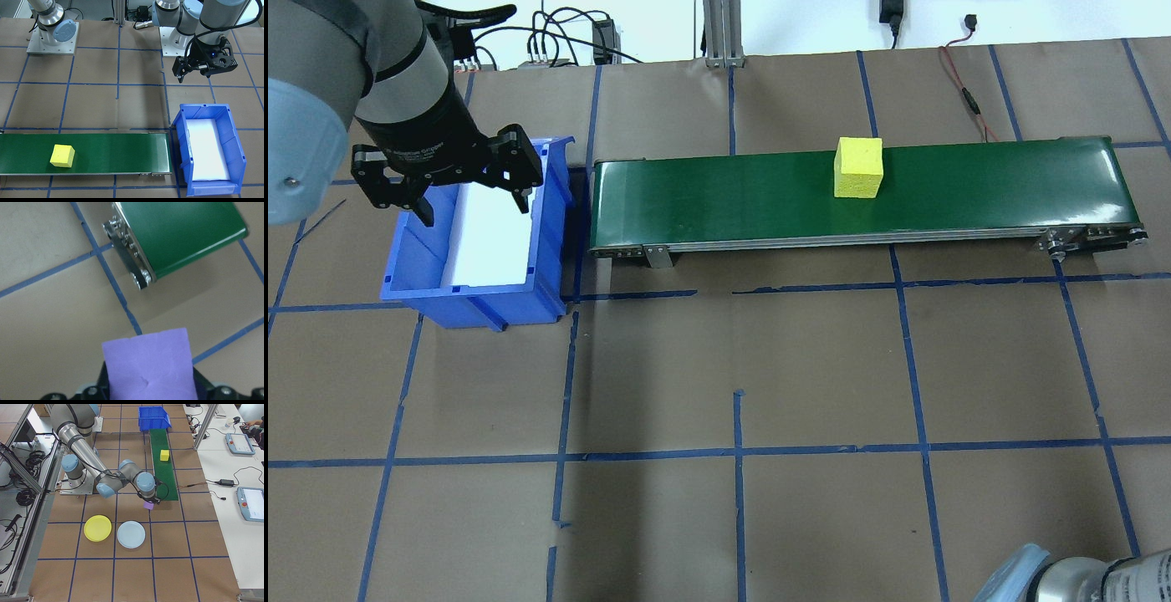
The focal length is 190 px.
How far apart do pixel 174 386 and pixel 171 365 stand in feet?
0.046

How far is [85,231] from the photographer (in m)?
0.330

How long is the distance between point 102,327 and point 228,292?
0.731 feet

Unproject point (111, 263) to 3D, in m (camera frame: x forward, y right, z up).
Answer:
(0.325, -0.038, 0.063)

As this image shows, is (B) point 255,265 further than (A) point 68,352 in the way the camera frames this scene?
Yes

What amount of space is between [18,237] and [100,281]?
0.517 ft

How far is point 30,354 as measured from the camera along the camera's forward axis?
29.8 cm

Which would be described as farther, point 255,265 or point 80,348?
point 255,265

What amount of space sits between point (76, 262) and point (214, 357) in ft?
0.918

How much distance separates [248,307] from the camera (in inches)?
12.97

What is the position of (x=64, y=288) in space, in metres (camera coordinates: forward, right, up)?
(0.315, -0.113, 0.020)

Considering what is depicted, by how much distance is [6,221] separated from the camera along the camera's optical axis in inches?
12.75

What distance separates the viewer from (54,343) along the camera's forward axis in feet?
0.994

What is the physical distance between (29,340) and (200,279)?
11.82 inches

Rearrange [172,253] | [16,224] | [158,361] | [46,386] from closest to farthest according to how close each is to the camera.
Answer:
[158,361] → [172,253] → [46,386] → [16,224]

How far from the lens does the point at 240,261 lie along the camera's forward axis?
0.339 metres

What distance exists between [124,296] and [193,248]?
130 mm

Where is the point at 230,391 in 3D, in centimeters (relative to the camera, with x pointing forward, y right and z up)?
(10.8, 5.5, -5.2)

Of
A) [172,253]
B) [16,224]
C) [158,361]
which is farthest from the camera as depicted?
[16,224]

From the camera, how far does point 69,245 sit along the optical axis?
325mm

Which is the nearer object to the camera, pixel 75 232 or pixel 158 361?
pixel 158 361

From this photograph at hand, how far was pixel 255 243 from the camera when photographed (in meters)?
0.345

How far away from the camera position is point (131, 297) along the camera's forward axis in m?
0.320
